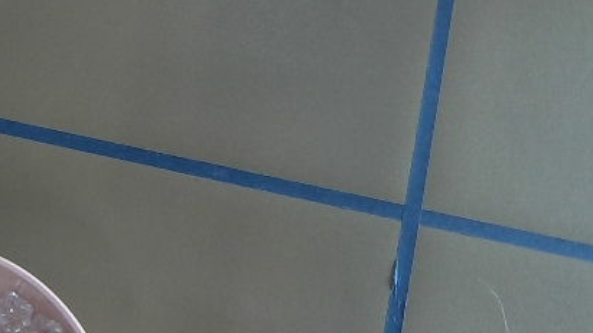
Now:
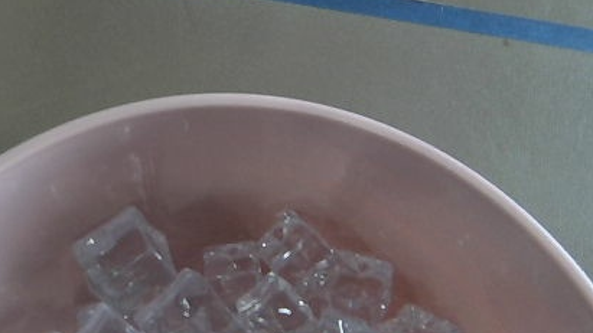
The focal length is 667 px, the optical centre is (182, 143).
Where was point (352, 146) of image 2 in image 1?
out of view
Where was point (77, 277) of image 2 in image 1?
out of view
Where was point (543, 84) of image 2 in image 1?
[214, 209]
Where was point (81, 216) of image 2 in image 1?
out of view
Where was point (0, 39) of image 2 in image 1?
out of view
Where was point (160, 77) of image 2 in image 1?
out of view
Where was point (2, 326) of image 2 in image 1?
out of view
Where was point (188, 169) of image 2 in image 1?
out of view
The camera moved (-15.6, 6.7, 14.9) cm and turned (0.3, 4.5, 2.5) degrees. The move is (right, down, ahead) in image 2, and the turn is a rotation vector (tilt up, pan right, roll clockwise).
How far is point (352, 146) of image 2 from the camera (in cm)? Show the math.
Same point in image 1: out of view, so can't triangulate
Depth ~ 17.1 cm
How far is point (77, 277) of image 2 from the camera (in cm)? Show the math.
Same point in image 1: out of view, so can't triangulate
Depth ~ 21.1 cm
